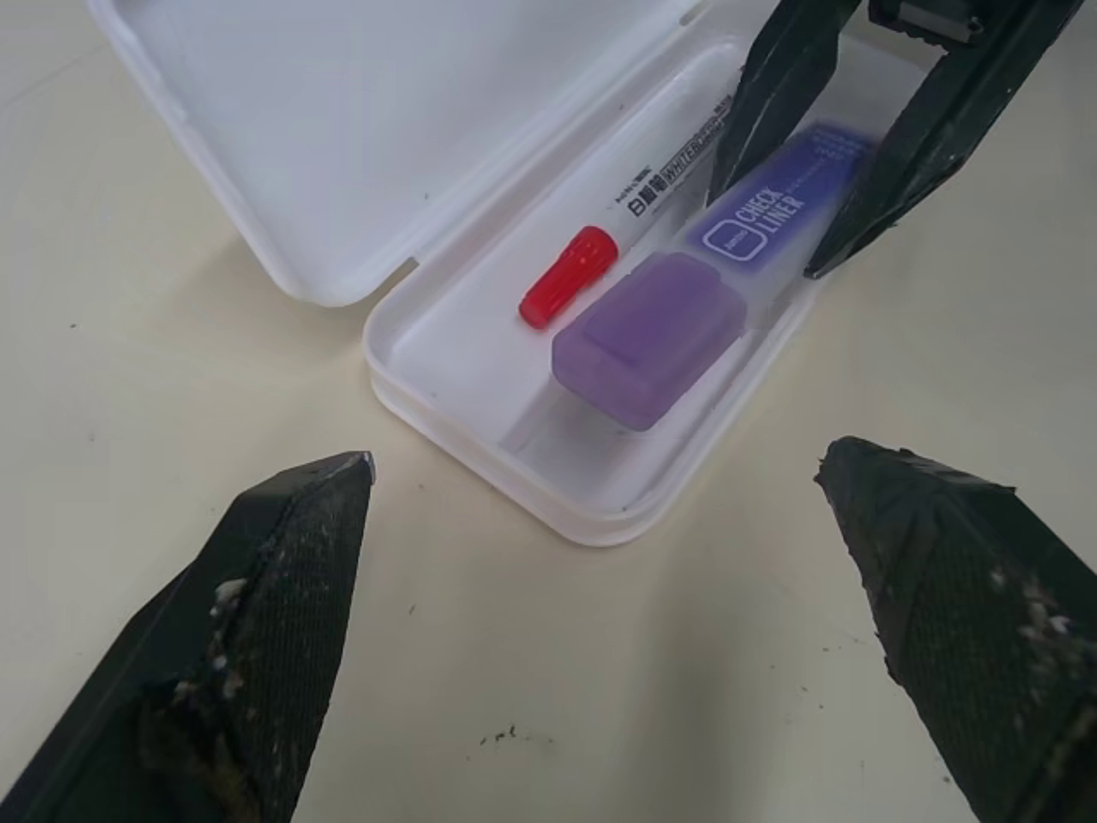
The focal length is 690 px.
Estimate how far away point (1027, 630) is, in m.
0.062
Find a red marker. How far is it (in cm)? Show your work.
Pixel: (569, 276)
Endpoints: (616, 197), (647, 228)
Apparent size = √((647 - 616)² + (228 - 197)²) = 44 px
Actual size ≈ 1.3 cm
Distance = focal length × actual size / apparent size = 690 × 1.3 / 44 = 20.4 cm
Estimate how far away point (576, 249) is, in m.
0.191
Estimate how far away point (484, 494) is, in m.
0.167
